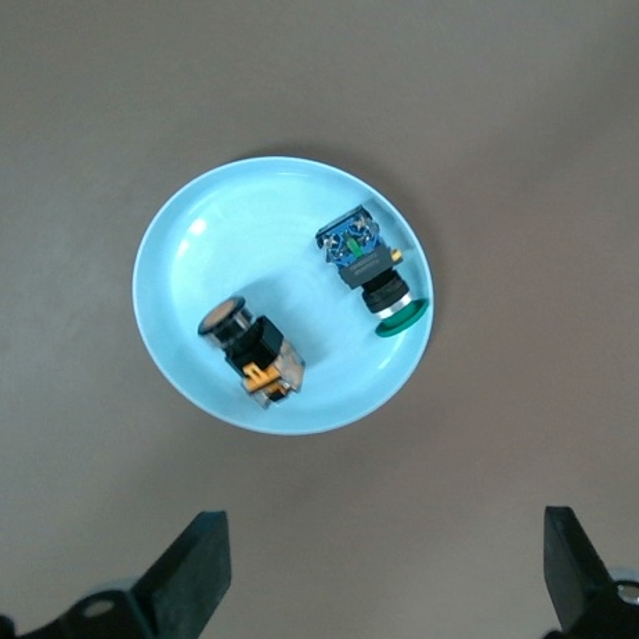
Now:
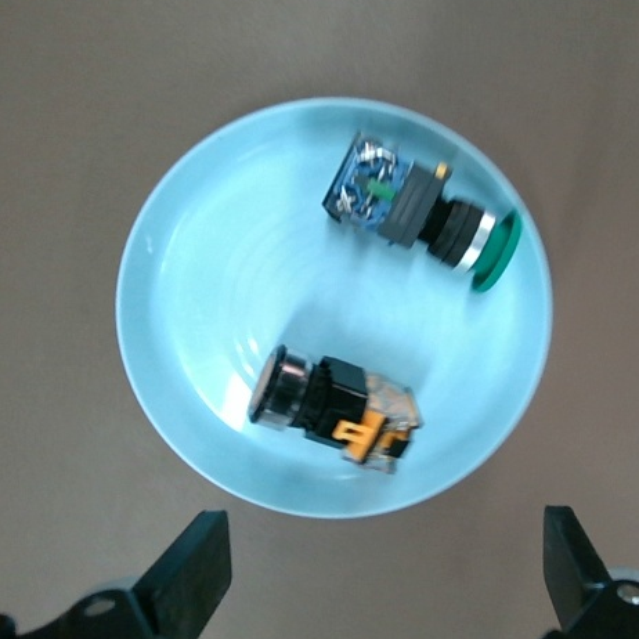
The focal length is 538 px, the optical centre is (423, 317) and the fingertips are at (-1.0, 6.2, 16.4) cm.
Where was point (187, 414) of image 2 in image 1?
[157, 302]
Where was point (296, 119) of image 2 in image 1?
[329, 173]
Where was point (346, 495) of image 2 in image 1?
[227, 404]
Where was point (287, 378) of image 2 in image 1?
[236, 323]
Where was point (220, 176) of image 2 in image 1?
[264, 174]
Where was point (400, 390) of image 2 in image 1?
[298, 361]
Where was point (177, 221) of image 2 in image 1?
[223, 186]
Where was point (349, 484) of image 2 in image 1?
[233, 399]
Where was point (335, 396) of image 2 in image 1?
[258, 347]
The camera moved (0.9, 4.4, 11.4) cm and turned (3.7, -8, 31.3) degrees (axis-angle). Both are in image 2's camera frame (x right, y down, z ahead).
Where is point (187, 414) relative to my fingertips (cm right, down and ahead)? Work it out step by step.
In image 1: (157, 302)
Lens distortion: small
With the camera's turn undone = (157, 302) rotated by (-3.7, 8, -31.3) degrees = (278, 450)
Parallax in x = 278 - 187 = 91 px
Pixels from centre = 278 - 423 = -145 px
Depth = (focal length * move right - pixels from centre * move ahead) / parallax = (538 * 0.9 - (-145) * 11.4) / 91 = (484.2 - (-1653)) / 91 = 2137.2 / 91 = 23.5 cm
Right of the camera = (x - centre x) * depth / focal length = (187 - 423) * 23.5 / 538 = -10.3 cm
Down from the camera = (y - centre y) * depth / focal length = (414 - 317) * 23.5 / 538 = 4.2 cm
Offset = (right, down, depth) - fingertips = (-10.3, 4.2, 23.5) - (-1.0, 6.2, 16.4) = (-9.3, -2.0, 7.1) cm
Between the fingers? no
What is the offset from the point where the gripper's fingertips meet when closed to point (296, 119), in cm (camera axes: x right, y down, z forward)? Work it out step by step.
In image 1: (329, 173)
Lens distortion: small
With the camera's turn undone = (329, 173) rotated by (-3.7, 8, -31.3) degrees = (353, 258)
Parallax in y = 258 - 119 = 139 px
Pixels from centre = 258 - 317 = -59 px
Depth = (focal length * move down - pixels from centre * move ahead) / parallax = (538 * 4.4 - (-59) * 11.4) / 139 = (2367.2 - (-672.6)) / 139 = 3039.8 / 139 = 21.9 cm
Right of the camera = (x - centre x) * depth / focal length = (296 - 423) * 21.9 / 538 = -5.2 cm
Down from the camera = (y - centre y) * depth / focal length = (119 - 317) * 21.9 / 538 = -8.1 cm
Offset = (right, down, depth) - fingertips = (-5.2, -8.1, 21.9) - (-1.0, 6.2, 16.4) = (-4.2, -14.3, 5.5) cm
Between the fingers? no
